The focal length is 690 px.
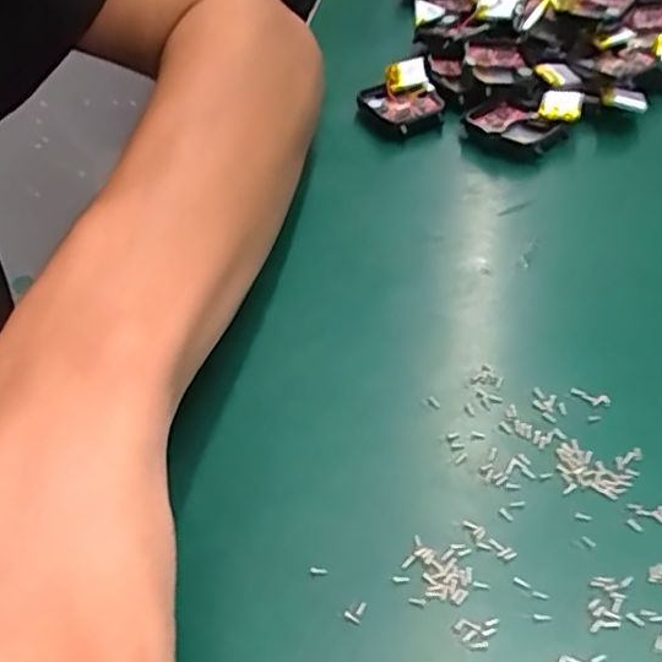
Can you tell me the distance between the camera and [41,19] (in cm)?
26.5

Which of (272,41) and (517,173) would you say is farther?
(517,173)

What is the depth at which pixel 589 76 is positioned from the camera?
0.347 m

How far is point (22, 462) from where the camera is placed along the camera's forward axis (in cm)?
14.1

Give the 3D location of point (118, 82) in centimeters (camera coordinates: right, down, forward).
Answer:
(-53.7, -62.7, 173.6)

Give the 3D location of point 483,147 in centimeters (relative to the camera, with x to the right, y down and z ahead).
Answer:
(7.5, -9.0, 33.7)

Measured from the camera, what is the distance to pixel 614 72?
347 mm

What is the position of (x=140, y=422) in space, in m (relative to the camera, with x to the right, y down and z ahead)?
(-0.045, 0.022, 0.163)

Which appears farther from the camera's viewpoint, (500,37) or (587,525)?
(500,37)

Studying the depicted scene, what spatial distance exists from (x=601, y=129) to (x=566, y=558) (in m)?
0.220

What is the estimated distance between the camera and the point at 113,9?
276 mm

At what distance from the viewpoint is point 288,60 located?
299mm

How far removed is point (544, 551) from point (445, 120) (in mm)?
233

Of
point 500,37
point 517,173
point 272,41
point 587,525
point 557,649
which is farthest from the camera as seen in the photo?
point 500,37

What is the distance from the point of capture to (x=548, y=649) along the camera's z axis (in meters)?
0.180

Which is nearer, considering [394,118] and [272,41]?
[272,41]

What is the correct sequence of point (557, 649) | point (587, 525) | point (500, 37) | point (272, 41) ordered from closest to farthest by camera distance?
point (557, 649) → point (587, 525) → point (272, 41) → point (500, 37)

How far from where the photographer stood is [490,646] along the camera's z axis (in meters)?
0.182

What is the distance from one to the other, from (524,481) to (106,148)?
1.727 meters

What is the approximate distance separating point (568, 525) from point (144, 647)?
0.435 ft

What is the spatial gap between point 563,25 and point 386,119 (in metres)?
0.114

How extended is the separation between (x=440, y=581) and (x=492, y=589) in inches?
0.57

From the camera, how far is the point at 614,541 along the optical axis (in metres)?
0.199
